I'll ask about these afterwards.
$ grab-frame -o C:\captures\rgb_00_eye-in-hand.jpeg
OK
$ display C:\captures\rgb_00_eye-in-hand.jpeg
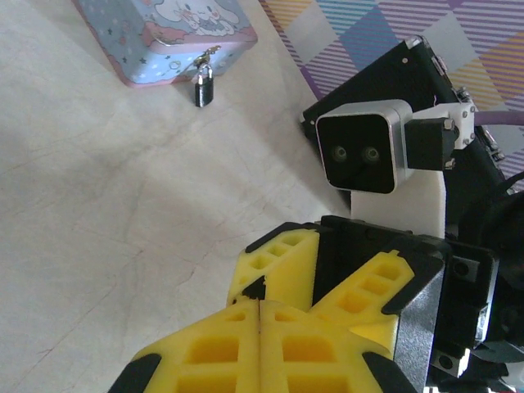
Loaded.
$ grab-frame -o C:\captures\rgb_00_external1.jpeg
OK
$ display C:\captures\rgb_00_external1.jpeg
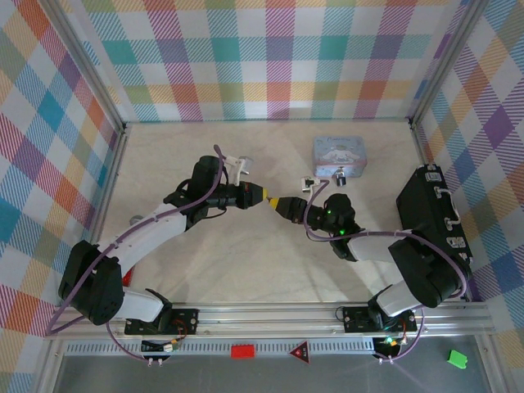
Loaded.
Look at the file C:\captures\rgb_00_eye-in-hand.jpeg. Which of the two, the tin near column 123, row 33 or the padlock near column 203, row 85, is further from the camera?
The padlock
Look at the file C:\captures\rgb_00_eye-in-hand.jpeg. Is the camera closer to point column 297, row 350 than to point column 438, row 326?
Yes
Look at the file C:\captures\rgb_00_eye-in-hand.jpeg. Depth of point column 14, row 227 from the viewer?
22.9 cm
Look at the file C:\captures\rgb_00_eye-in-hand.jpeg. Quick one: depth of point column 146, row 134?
33.6 cm
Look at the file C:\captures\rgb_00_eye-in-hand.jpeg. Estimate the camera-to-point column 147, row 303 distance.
27.2 cm
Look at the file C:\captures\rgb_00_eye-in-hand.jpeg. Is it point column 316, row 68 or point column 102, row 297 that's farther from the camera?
Point column 316, row 68
